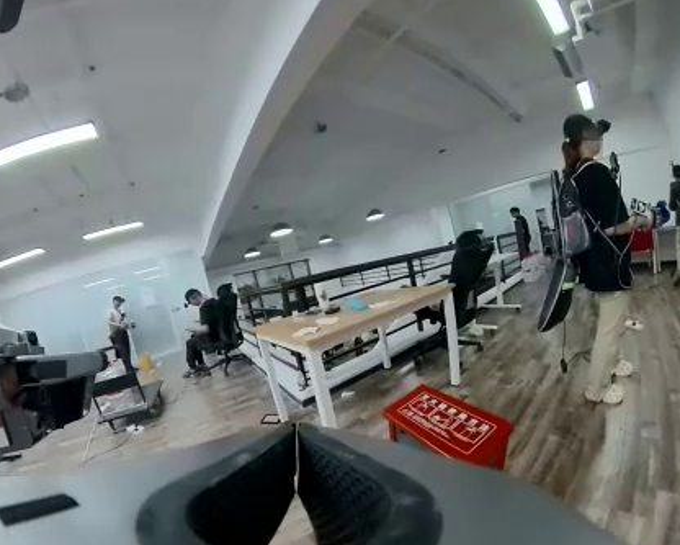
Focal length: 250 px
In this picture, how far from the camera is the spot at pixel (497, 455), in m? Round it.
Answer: It's about 0.51 metres away.
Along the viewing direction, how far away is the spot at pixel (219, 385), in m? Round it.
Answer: 2.51 metres or so.
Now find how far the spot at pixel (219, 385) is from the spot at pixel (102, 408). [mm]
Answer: Roughly 1340 millimetres in a straight line.
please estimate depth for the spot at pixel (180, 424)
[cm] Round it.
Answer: Roughly 165 centimetres.
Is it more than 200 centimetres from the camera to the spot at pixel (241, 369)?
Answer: Yes
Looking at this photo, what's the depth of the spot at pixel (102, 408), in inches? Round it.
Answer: Maybe 60 inches.
